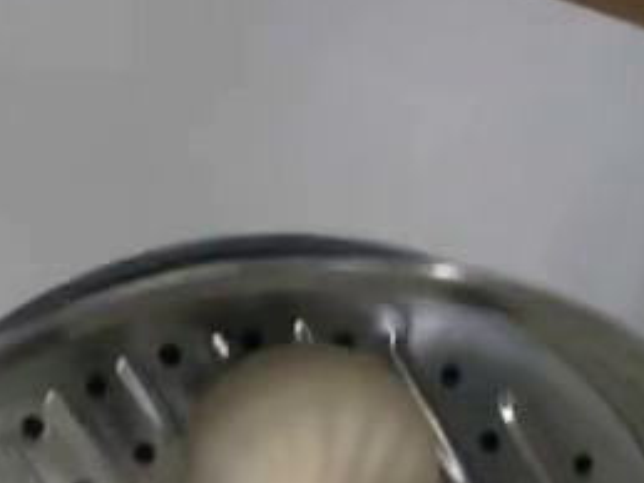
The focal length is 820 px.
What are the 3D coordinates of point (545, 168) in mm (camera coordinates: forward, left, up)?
(406, -106, 34)

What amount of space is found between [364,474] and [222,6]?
0.768 ft

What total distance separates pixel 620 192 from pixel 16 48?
0.290 m

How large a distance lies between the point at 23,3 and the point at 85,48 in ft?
0.105

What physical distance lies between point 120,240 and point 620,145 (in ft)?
0.797

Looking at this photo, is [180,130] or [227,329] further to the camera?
[180,130]

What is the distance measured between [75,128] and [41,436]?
0.177 metres

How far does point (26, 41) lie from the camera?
366 mm

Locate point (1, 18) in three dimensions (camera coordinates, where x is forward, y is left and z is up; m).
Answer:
(0.364, 0.141, 0.097)

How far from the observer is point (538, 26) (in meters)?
0.401

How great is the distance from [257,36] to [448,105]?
0.310 ft

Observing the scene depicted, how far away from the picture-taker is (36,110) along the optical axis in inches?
14.47

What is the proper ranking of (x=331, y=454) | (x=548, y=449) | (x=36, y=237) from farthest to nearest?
(x=36, y=237) > (x=548, y=449) > (x=331, y=454)

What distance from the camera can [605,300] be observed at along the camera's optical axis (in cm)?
41.4

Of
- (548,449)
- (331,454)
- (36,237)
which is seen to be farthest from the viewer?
(36,237)

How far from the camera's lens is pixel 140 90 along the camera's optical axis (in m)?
0.375

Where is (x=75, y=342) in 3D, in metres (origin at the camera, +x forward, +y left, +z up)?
(0.231, 0.071, -0.029)

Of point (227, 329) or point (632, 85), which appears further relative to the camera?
point (632, 85)

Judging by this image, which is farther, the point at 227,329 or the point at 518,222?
the point at 518,222

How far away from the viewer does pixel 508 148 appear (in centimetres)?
40.3

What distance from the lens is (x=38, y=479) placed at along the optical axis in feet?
0.767

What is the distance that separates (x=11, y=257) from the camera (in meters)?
0.369

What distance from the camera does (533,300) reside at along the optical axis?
182 mm
